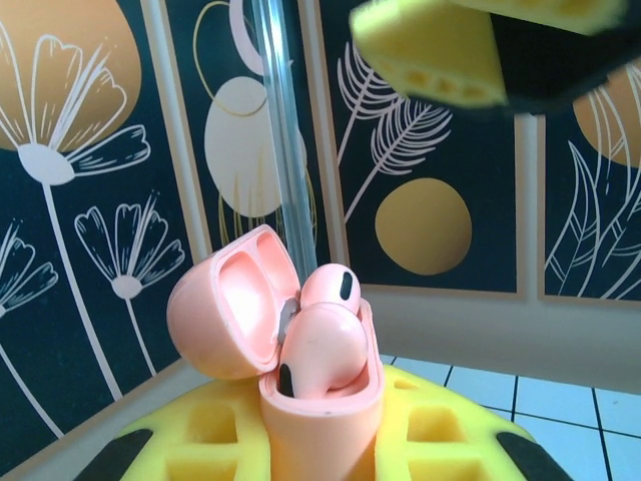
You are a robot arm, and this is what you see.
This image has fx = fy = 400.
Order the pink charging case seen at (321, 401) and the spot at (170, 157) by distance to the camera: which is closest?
The pink charging case seen at (321, 401) sits closer.
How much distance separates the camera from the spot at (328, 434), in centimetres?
The camera is 6 centimetres from the spot at (328, 434).
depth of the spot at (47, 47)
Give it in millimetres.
Estimated at 426 millimetres.
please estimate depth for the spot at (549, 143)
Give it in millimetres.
About 588 millimetres.
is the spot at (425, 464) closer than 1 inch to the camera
No
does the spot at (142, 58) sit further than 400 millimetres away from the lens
Yes
